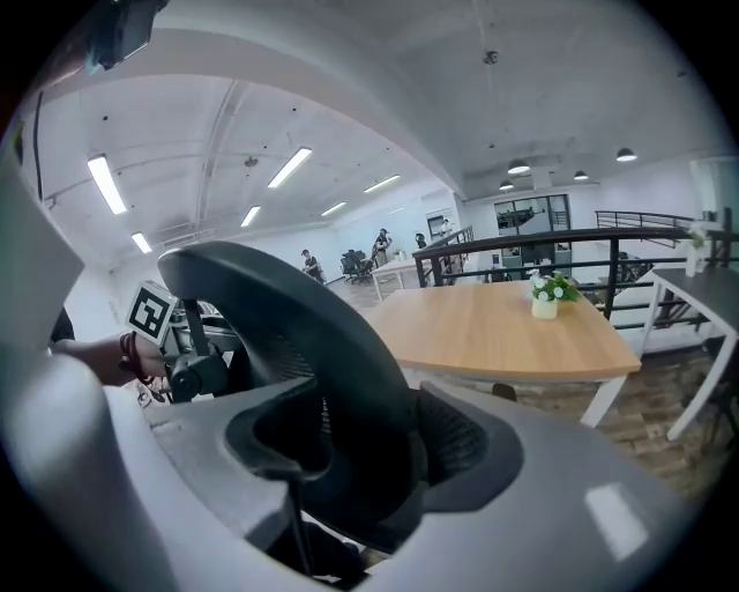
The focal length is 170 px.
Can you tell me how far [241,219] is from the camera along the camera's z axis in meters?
4.553

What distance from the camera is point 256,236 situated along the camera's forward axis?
4937mm

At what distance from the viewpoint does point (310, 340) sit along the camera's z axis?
0.080 m

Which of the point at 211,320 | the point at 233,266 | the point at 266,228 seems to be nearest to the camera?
the point at 233,266

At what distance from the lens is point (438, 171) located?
2.581 meters

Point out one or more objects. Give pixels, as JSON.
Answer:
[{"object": "small potted plant", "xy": [545, 294]}]

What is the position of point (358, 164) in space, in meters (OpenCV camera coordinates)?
(-0.378, -3.926, 4.482)

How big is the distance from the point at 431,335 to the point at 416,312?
0.260 meters

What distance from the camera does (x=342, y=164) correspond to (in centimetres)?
422.5

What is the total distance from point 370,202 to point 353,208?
0.648 metres

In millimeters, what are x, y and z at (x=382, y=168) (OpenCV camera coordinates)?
(383, -4244, 5019)

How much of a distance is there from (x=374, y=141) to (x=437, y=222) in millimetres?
3055

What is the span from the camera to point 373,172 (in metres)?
5.239

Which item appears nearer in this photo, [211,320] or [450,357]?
[211,320]

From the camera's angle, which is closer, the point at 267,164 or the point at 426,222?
the point at 267,164

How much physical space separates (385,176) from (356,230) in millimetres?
2144

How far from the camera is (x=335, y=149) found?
3.447 m

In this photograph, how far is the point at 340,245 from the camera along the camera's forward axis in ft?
21.146
